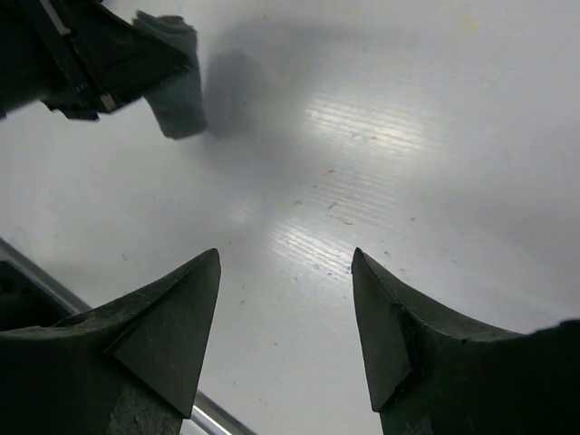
**How far into the scene is the roll near (178, 99), counting from the camera? Measure in inches. Leave out the unit.**
11.2

**Give the depth of the surface at (410, 291) relative to the camera. Measure in inches. Leave out the unit.**
4.0

**Is the surface at (346, 196) less than 5 in out from the lens? (yes/no)**
No.

**How far do you reckon the roll near (178, 99) is from the surface at (169, 61)? Measure in inches. Leave out the unit.**
1.1

**i need the depth for the surface at (169, 61)
Measure in inches. Leave out the unit.**
10.7

